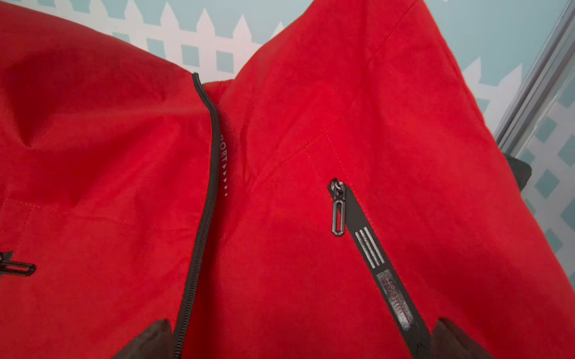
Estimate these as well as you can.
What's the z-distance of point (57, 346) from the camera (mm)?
I'd say 179 millimetres.
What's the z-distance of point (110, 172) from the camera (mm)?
I'd say 238 millimetres.
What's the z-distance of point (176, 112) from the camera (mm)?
I'd say 268 millimetres.
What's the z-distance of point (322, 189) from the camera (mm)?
I'd say 207 millimetres.
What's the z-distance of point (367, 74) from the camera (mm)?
I'd say 178 millimetres.
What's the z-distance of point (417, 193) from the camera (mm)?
I'd say 157 millimetres.
